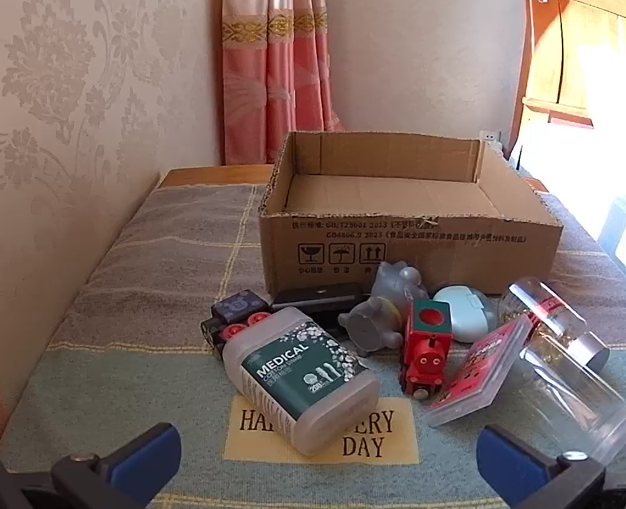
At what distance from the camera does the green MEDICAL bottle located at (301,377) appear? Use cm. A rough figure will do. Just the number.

26

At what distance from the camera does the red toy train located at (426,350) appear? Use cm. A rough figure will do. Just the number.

27

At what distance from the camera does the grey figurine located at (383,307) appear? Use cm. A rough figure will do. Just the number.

31

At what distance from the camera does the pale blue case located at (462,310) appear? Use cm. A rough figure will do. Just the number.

34

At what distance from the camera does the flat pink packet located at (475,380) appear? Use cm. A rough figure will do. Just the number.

25

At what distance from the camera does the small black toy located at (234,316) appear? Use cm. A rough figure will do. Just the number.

32

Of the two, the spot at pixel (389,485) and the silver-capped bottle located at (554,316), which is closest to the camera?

spot at pixel (389,485)

